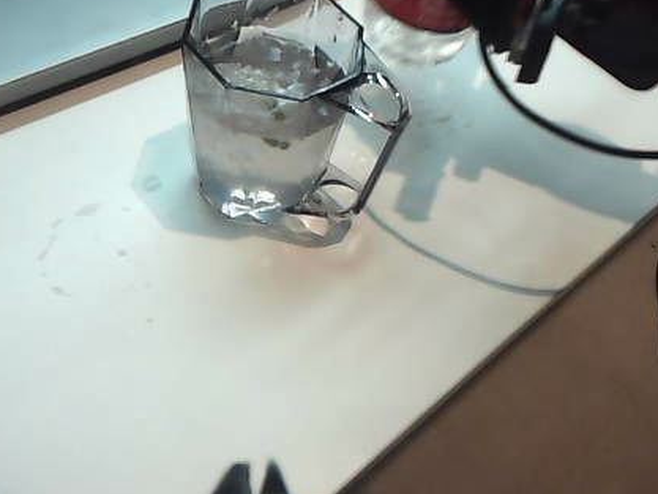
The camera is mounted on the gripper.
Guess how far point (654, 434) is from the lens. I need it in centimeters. Depth: 118.5 cm.
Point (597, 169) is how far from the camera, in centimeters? The camera is 44.3 cm from point (597, 169).
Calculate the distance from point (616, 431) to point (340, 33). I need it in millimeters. That's roughly 1042 mm.
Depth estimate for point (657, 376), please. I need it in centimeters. 124.7 cm from the camera.
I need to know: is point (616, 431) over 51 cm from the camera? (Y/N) Y
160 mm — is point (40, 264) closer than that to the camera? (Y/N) N
